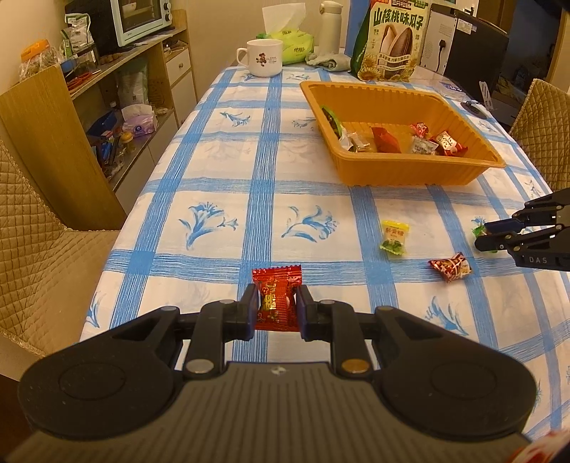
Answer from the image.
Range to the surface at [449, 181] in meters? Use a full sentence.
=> The surface at [449, 181] has a depth from the camera of 0.315 metres.
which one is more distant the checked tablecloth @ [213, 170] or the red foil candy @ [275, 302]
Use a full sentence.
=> From the camera's viewpoint, the farther of the checked tablecloth @ [213, 170] and the red foil candy @ [275, 302] is the checked tablecloth.
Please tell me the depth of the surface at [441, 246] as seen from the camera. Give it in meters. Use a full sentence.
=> The depth at the surface at [441, 246] is 0.261 metres.
